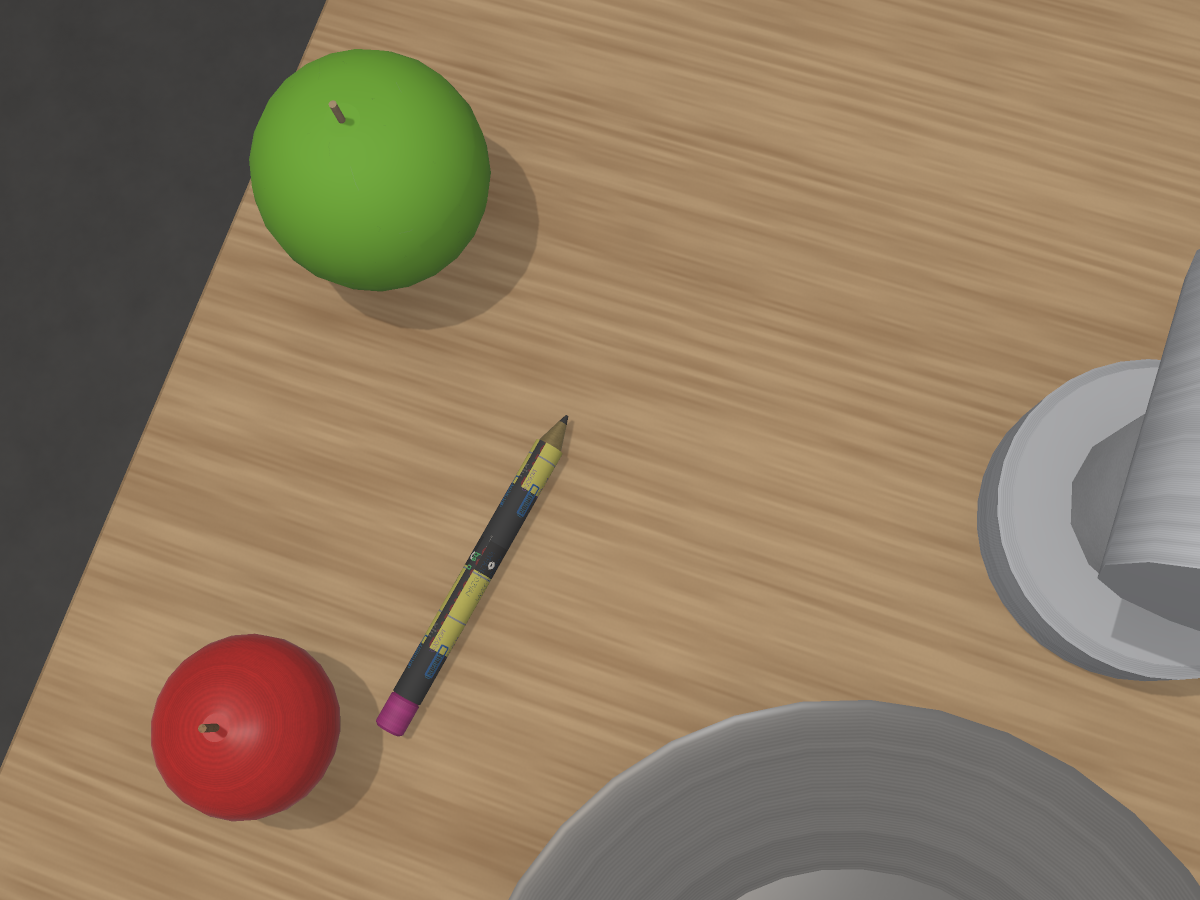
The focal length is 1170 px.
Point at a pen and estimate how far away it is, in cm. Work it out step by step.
Pixel: (472, 582)
Edge pixels: (387, 731), (567, 415)
Size in the image = √((567 − 387)² + (731 − 415)²) = 364 px
Real size ≈ 12.6 cm
Depth = focal length × real size ÷ size in the image = 1170 × 12.6 ÷ 364 = 40.5 cm
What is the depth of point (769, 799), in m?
0.383
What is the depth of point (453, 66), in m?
0.460
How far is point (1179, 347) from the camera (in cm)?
28.8
